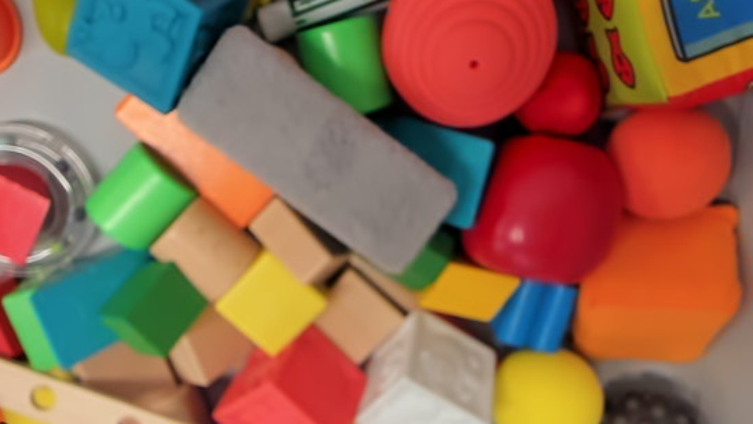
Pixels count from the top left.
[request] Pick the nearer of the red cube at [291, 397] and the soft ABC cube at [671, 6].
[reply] The soft ABC cube
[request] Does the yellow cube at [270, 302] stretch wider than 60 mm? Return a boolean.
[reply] False
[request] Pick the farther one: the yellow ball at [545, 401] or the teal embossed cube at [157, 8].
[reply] The yellow ball
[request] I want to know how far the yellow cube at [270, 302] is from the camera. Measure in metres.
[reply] 0.372 m
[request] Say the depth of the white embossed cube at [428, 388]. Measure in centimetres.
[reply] 35.9 cm
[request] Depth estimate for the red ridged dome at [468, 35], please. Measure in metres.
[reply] 0.298 m
